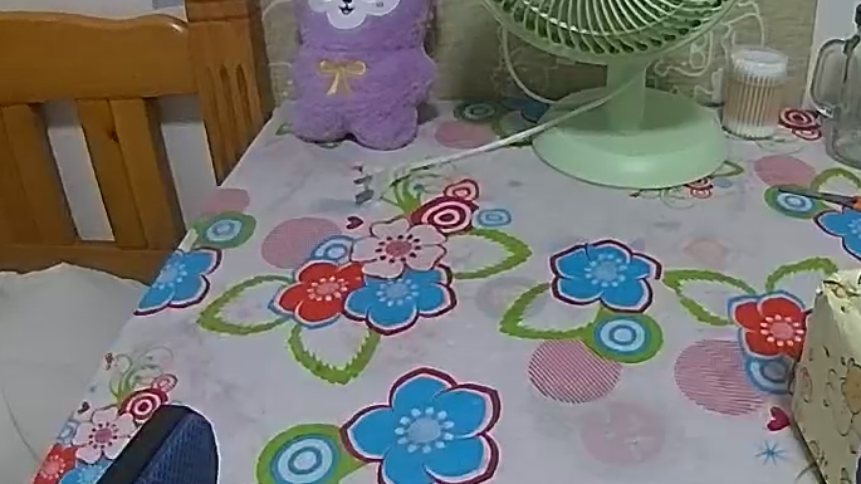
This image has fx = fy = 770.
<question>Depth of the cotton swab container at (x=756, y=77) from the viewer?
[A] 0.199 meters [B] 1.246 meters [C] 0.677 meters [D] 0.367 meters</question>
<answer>[C] 0.677 meters</answer>
